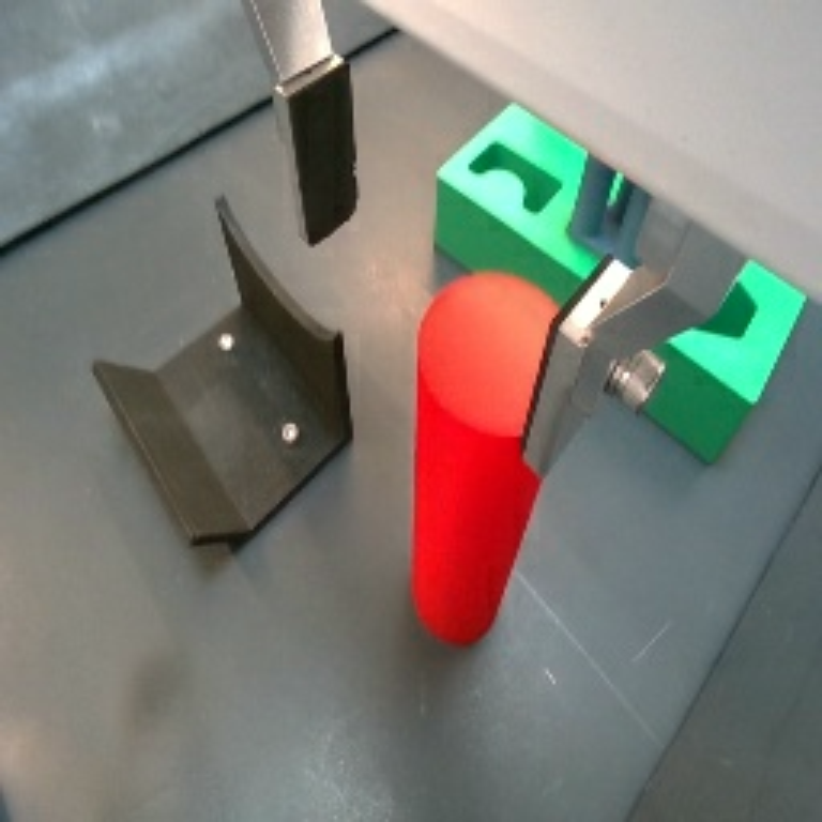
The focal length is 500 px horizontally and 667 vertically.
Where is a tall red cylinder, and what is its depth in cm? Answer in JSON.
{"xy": [480, 345], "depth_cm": 15.6}
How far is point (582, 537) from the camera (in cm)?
29.0
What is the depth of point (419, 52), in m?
0.535
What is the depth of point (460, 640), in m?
0.258
